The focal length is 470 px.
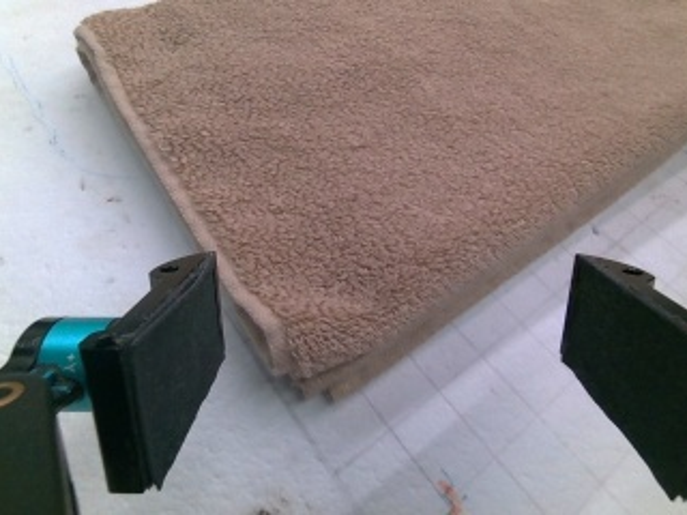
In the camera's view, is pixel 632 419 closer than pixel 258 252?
Yes

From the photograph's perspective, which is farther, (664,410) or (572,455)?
(572,455)

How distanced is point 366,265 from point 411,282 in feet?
0.05

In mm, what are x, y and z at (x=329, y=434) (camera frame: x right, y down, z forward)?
(-4, 50, 132)

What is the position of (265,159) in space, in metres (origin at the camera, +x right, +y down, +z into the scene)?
(-0.027, -0.033, 0.160)

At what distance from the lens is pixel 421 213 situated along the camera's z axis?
0.485 feet

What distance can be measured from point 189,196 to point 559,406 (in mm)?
133

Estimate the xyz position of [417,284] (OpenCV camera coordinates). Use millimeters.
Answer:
(21, 8, 134)

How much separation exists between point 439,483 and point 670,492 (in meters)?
0.07

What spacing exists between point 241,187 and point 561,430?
12.4 centimetres

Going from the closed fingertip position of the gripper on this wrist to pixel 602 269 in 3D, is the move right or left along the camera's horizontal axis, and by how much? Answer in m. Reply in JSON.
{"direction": "right", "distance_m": 0.040}

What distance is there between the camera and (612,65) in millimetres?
208

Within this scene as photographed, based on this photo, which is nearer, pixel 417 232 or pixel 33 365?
pixel 33 365

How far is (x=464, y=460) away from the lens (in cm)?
13.1

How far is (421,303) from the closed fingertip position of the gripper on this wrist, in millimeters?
24

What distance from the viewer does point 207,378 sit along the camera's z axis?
9.0cm

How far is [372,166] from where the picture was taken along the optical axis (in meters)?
0.16

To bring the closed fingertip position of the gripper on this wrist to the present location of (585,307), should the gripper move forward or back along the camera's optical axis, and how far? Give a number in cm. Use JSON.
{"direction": "back", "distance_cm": 2.0}

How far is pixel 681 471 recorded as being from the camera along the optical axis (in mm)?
67

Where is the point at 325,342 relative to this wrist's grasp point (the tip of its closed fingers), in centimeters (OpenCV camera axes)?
(-1.5, 1.5, 0.8)

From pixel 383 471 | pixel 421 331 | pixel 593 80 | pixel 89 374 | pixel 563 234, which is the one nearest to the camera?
pixel 89 374

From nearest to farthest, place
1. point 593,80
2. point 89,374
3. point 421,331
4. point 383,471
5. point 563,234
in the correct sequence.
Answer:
1. point 89,374
2. point 383,471
3. point 421,331
4. point 563,234
5. point 593,80

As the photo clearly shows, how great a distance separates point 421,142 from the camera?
0.554 ft

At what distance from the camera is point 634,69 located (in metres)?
0.21

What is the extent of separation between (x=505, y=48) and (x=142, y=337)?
20.7cm

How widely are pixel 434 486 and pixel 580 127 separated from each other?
13.9cm

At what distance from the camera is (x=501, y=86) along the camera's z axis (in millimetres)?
193
